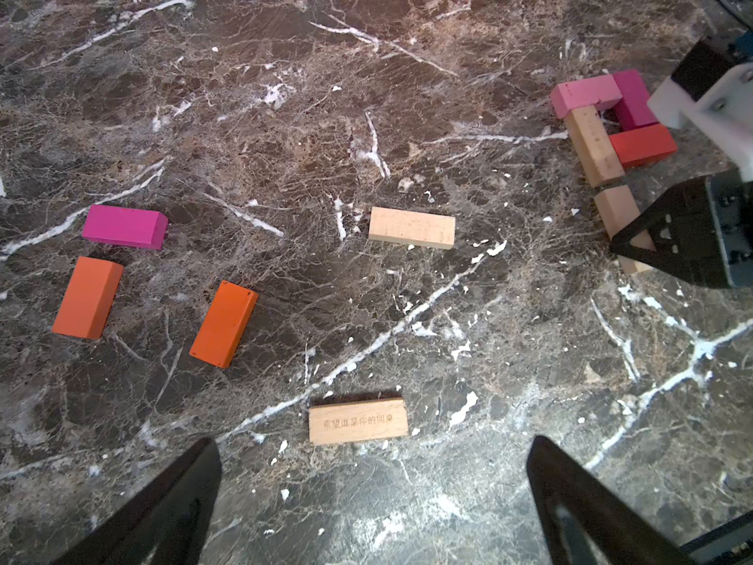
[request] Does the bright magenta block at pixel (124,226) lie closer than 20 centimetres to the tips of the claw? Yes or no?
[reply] No.
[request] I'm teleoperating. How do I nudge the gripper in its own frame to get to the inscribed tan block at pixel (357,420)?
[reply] Left: 0.9 centimetres, then down: 11.3 centimetres, then forward: 10.6 centimetres.
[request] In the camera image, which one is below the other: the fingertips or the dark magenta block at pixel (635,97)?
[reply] The fingertips.
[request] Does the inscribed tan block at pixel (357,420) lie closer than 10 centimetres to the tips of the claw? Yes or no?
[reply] No.
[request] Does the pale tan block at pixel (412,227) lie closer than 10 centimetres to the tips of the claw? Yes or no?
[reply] No.
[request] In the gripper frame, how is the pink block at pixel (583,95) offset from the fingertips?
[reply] Right: 21.3 centimetres, then up: 9.5 centimetres, then forward: 29.4 centimetres.
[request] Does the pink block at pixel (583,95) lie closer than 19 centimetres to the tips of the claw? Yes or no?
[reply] No.
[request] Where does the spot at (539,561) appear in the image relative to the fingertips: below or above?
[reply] Below.
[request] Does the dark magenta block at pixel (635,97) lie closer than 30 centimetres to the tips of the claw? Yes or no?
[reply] No.
